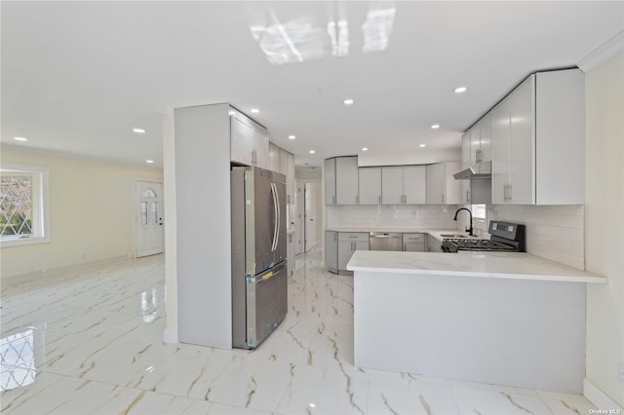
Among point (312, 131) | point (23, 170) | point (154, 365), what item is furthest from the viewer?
point (23, 170)

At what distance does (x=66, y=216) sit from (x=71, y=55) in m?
5.21

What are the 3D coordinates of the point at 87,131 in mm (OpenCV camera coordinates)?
(-3005, -1024, 3678)

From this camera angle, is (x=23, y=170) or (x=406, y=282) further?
(x=23, y=170)

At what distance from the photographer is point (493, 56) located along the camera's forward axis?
1.81 metres

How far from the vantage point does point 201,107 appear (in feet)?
8.76

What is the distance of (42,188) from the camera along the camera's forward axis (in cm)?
511

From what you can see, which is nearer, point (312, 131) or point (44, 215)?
point (312, 131)

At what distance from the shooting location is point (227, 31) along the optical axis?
60.2 inches

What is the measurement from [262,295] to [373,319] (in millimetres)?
1126

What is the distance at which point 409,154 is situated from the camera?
16.7ft

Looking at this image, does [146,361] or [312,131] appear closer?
[146,361]

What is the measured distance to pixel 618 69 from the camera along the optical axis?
1672 millimetres

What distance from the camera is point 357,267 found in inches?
86.0

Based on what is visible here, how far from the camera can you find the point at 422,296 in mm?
2238

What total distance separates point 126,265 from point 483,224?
7175 mm

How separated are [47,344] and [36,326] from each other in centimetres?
65

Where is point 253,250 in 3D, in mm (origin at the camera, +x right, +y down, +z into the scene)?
(-567, 417, 2643)

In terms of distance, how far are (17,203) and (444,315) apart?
6.96 m

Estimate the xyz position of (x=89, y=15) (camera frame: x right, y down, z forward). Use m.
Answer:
(-1.12, -0.97, 1.39)

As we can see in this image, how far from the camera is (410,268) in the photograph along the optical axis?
2.11m

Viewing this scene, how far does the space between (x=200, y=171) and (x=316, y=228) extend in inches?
278

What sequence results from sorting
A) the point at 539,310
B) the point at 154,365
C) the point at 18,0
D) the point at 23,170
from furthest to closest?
the point at 23,170, the point at 154,365, the point at 539,310, the point at 18,0
